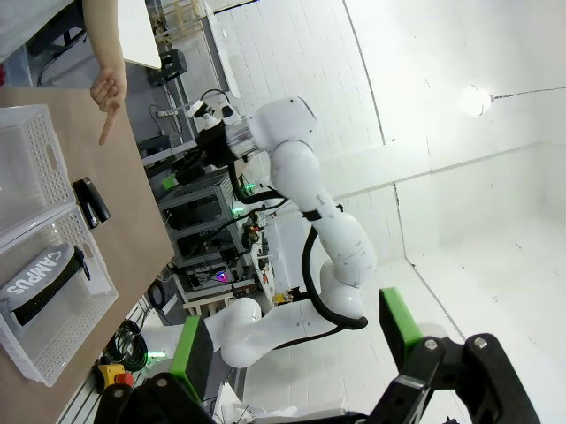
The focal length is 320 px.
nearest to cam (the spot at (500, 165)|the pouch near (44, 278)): the pouch near (44, 278)
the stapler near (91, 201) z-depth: 2.1 ft
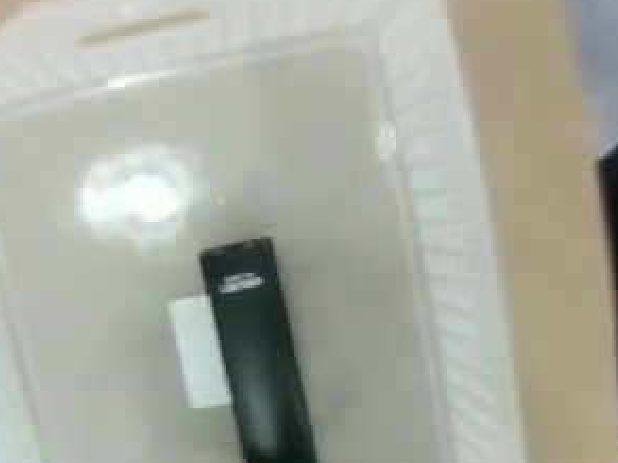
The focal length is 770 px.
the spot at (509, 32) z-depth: 1.1 ft
